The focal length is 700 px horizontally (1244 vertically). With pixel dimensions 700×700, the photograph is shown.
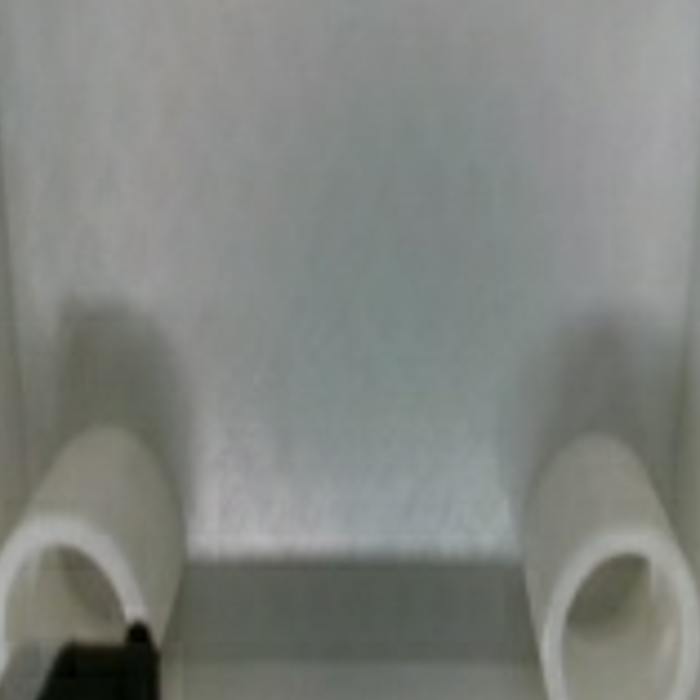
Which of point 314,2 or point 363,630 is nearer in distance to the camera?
point 314,2

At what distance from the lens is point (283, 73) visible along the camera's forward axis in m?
0.150

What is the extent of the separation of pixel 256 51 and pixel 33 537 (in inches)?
2.75

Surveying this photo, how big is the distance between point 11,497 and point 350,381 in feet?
0.246

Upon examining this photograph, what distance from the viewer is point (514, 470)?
16.4 centimetres

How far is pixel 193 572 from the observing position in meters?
0.173

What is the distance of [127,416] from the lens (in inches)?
6.54

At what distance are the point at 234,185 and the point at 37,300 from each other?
4.6 cm

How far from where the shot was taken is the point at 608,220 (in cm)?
15.2

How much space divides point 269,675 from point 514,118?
94 millimetres

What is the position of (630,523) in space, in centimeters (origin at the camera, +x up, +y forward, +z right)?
(-2.0, 14.2, 5.8)

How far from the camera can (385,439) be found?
0.164 m

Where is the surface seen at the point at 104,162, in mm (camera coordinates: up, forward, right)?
(23, 155, -52)

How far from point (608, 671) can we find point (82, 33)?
0.138 meters

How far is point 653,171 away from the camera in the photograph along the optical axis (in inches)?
5.87

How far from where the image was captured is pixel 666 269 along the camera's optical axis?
15.3cm

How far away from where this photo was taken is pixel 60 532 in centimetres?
14.3

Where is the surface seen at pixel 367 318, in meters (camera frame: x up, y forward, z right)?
(0.004, 0.159, 0.004)

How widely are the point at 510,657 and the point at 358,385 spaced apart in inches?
2.17
